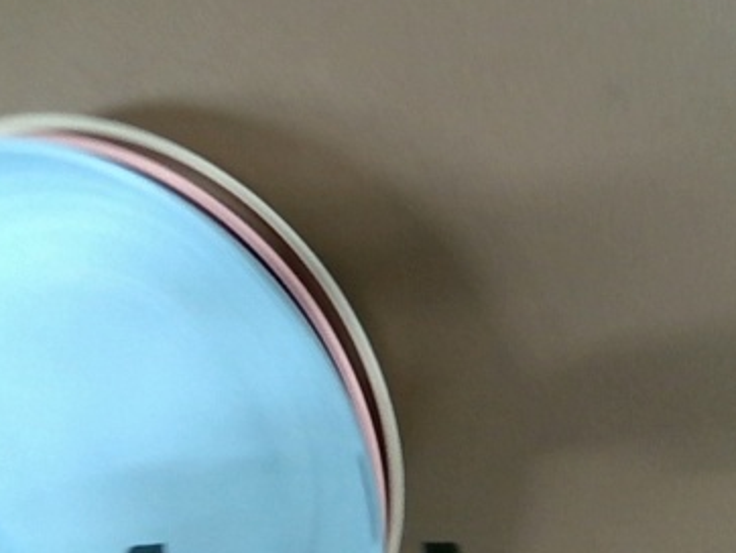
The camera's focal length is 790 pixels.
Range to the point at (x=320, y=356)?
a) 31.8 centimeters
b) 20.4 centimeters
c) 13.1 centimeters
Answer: b
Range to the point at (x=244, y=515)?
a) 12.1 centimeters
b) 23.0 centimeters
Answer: b
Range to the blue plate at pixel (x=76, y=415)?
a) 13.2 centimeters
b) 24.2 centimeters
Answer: b
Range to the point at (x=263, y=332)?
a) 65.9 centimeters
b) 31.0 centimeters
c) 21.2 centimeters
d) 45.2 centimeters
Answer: c
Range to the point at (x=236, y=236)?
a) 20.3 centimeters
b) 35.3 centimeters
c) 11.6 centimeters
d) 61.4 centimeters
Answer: a
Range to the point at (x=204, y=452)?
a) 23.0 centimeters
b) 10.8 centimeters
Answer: a
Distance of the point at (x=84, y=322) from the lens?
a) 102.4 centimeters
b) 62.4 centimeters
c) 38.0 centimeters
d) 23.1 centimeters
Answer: d
